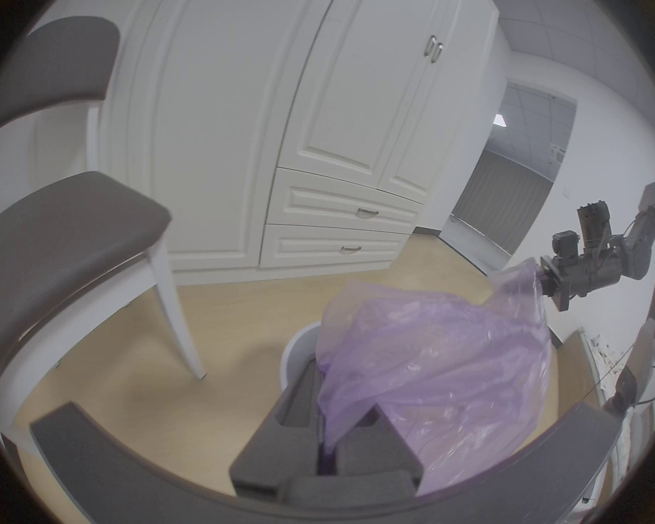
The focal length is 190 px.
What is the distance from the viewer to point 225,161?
403mm

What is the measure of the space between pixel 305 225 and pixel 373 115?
43.5 centimetres

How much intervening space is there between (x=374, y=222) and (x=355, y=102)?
48.1 cm

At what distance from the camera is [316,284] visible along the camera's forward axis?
826 mm

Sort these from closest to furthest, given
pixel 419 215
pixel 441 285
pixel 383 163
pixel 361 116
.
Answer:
pixel 361 116, pixel 383 163, pixel 419 215, pixel 441 285

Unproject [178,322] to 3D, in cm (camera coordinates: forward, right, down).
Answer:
(24.3, -24.1, 9.8)

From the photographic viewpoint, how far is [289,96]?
1.191ft

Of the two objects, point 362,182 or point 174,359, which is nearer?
point 174,359

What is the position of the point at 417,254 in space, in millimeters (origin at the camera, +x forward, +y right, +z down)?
(1534, 791, -62)

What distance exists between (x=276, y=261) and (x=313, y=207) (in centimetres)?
24.9

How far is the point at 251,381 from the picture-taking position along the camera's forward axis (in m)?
0.417

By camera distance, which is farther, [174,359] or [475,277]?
[475,277]

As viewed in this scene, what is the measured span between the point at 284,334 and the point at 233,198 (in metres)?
0.442

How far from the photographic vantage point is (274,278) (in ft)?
2.487

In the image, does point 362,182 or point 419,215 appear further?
point 419,215

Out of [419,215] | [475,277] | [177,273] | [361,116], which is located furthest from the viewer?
[475,277]

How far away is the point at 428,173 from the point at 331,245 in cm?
57.9

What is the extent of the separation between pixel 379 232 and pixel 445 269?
1.047 meters

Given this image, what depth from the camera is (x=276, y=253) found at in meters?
0.670

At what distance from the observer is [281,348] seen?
527mm

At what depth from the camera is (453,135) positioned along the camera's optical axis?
66.7 cm

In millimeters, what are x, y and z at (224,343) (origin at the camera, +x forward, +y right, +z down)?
(474, -301, 238)

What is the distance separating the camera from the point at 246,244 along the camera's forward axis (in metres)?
0.587
